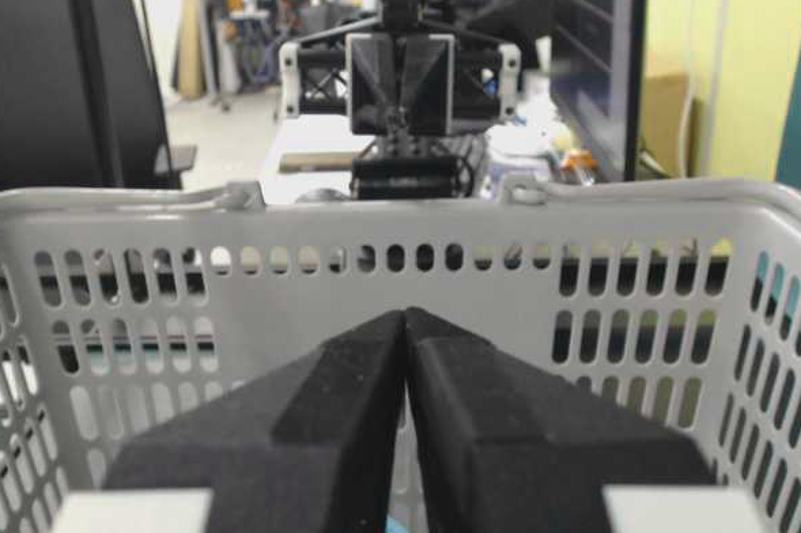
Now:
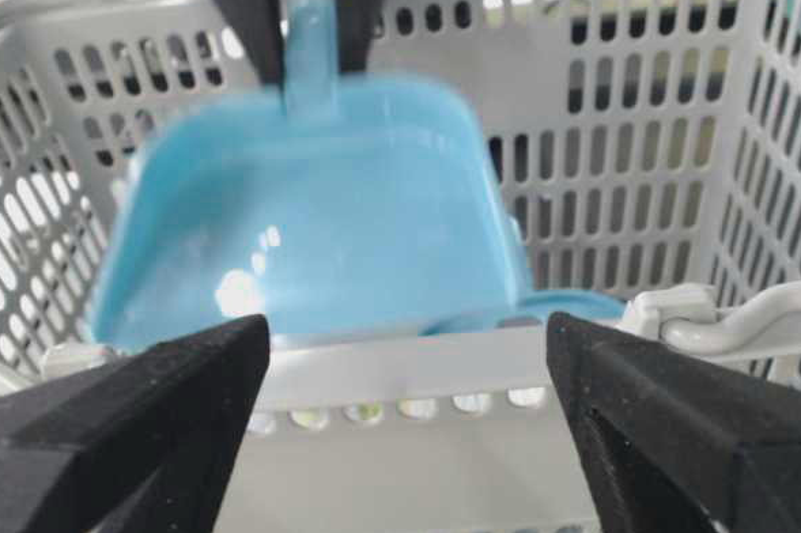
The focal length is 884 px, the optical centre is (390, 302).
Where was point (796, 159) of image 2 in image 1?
[786, 433]
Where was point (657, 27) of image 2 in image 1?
[645, 287]
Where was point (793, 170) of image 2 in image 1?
[784, 444]
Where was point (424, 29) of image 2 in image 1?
[415, 267]
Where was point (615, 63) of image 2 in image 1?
[602, 317]
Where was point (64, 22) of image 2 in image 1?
[51, 225]
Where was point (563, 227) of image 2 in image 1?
hidden
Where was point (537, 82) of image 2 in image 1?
[524, 328]
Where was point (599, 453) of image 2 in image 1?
on the gripper
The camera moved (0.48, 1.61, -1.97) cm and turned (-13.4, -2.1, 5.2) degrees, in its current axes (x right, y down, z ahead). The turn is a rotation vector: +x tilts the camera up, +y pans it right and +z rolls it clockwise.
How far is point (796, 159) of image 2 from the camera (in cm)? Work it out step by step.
Same point in image 1: (786, 433)
Lens distortion: small
Corrected for the turn = (786, 433) rotated by (13.4, 2.1, -5.2) degrees = (826, 187)
Shift in x = 826 - 796 = 30 px
Pixels from centre = 826 - 390 = 436 px
Depth = (focal length · move right - pixels from centre · move ahead) / shift = (884 · 0.48 - 436 · (-1.97)) / 30 = (424.32 - (-858.92)) / 30 = 1283.24 / 30 = 42.8 cm
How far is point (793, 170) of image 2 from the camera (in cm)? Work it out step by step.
Same point in image 1: (784, 444)
Lens distortion: small
Corrected for the turn = (784, 444) rotated by (13.4, 2.1, -5.2) degrees = (823, 199)
Shift in x = 823 - 793 = 30 px
Pixels from centre = 823 - 390 = 433 px
Depth = (focal length · move right - pixels from centre · move ahead) / shift = (884 · 0.48 - 433 · (-1.97)) / 30 = (424.32 - (-853.01)) / 30 = 1277.33 / 30 = 42.6 cm
